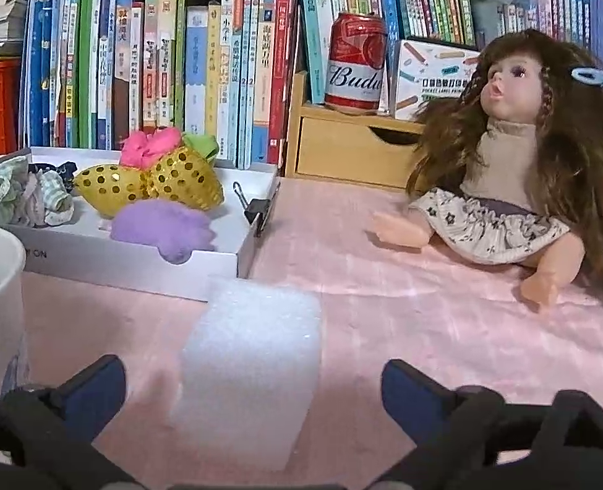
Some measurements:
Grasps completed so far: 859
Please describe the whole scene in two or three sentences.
A pink cloth covers a surface on which stand a white foam block, a shallow white box holding bows and other soft items, and a seated doll with long brown hair. Behind them are rows of books and a small wooden drawer unit with a red can on top. The two dark jaws of a gripper enter from the lower edge of the view.
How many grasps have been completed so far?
A total of 859 grasps have been completed so far.
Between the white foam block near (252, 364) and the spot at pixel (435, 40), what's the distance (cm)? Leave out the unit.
47.2
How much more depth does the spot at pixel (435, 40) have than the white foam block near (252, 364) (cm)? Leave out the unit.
33.8
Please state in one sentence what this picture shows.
The picture shows a gripper facing a white foam block on a pink cloth, with a tray of small items, a doll, a red can and rows of books behind it.
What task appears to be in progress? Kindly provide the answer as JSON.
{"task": "grasping an object", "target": "white foam block", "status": "gripper open, block not yet held"}
